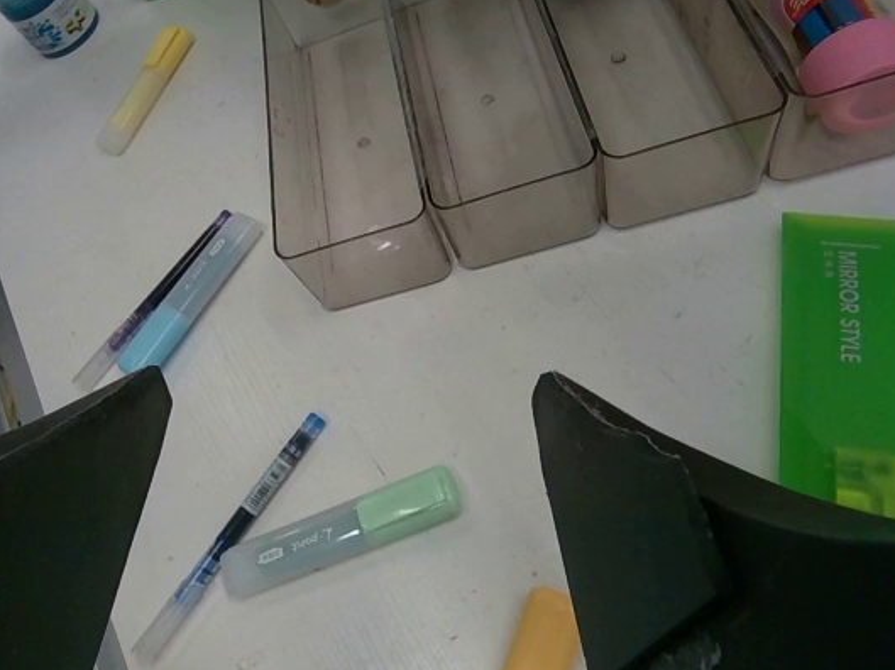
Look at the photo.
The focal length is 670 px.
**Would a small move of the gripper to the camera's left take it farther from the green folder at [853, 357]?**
yes

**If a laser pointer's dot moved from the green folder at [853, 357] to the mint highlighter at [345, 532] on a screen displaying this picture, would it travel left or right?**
left

